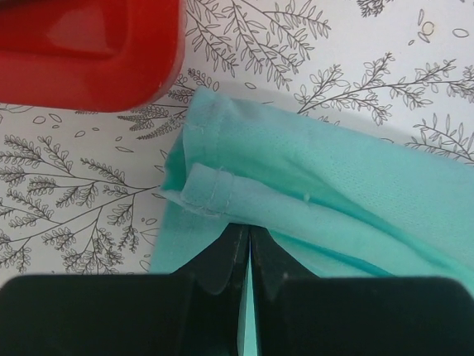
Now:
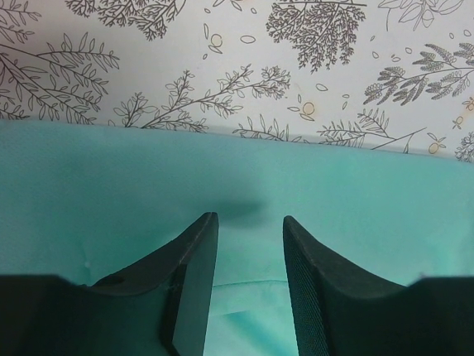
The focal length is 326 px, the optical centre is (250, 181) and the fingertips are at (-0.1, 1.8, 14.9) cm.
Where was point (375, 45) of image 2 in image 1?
out of view
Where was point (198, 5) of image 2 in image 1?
out of view
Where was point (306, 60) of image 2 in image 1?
out of view
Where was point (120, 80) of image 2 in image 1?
[324, 49]
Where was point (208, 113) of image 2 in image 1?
[396, 101]
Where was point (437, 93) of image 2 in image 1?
out of view
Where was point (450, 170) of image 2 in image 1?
out of view
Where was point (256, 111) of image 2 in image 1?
[445, 110]
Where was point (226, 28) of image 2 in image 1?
[441, 17]
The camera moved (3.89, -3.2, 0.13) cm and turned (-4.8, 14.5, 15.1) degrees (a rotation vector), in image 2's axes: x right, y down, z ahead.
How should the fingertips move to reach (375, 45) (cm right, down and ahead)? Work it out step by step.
Same point in image 1: out of view, so can't triangulate
Estimated depth ≈ 19.1 cm
Right of the camera ≈ 7.4 cm
Down from the camera ≈ -8.1 cm
From the fingertips = (right, down, depth) − fingertips = (7.4, -8.1, 19.1) − (-0.1, 1.8, 14.9) = (7.5, -9.9, 4.2) cm
Between the fingers? no
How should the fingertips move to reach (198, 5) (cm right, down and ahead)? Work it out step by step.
Same point in image 1: out of view, so can't triangulate
Estimated depth ≈ 15.4 cm
Right of the camera = (x − centre x) × depth ÷ focal length = (198 − 250) × 15.4 ÷ 326 = -2.5 cm
Down from the camera = (y − centre y) × depth ÷ focal length = (5 − 181) × 15.4 ÷ 326 = -8.3 cm
From the fingertips = (right, down, depth) − fingertips = (-2.5, -8.3, 15.4) − (-0.1, 1.8, 14.9) = (-2.4, -10.1, 0.5) cm
Between the fingers? no
